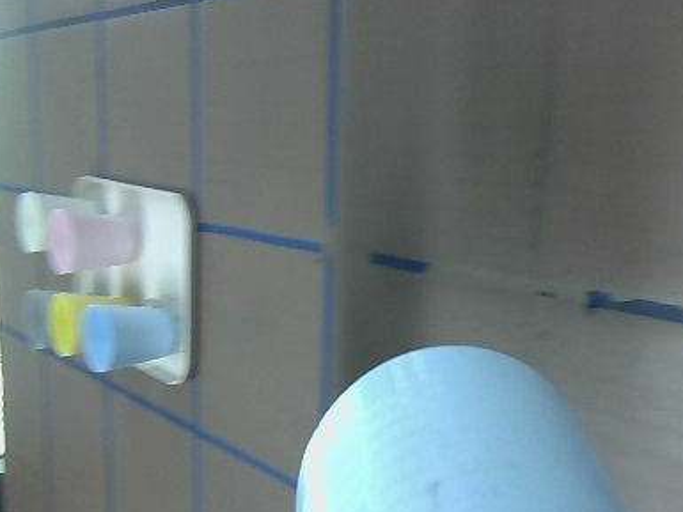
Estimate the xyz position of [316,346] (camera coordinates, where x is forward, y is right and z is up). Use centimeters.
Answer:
(76.7, -2.3, -8.4)

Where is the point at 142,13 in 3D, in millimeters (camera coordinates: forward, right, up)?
(1005, -227, 279)

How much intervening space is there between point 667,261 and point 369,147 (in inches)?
11.45

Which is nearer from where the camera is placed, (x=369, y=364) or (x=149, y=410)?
(x=369, y=364)

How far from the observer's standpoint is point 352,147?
0.714m

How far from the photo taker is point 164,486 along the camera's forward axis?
1038 millimetres

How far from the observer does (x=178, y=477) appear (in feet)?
3.298

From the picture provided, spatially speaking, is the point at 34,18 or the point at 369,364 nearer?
the point at 369,364

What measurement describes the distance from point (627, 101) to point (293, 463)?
484 millimetres

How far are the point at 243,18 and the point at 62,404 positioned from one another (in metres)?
0.724

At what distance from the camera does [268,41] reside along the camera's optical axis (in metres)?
0.804

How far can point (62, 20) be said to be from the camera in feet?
3.932

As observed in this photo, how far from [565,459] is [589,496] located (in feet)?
0.035

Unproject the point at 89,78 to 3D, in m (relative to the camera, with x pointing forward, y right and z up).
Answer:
(1.135, -0.325, 0.229)

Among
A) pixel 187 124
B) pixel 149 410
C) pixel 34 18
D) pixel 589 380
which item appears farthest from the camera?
pixel 34 18

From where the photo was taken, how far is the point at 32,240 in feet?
3.612

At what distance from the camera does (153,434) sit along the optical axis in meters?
1.052

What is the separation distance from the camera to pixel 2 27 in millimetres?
1389

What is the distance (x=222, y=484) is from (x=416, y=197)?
446mm

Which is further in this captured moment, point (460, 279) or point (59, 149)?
point (59, 149)

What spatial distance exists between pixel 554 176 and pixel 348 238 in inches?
8.97

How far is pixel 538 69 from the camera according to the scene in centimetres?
55.3

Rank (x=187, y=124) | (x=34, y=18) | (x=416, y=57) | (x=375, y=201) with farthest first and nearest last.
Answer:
1. (x=34, y=18)
2. (x=187, y=124)
3. (x=375, y=201)
4. (x=416, y=57)
